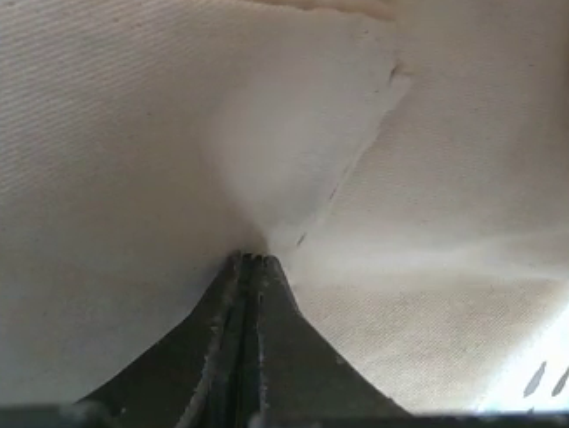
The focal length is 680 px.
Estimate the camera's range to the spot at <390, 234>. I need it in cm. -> 16.1 cm
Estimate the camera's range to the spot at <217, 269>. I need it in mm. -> 147 mm
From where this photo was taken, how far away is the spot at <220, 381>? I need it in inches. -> 3.3 in
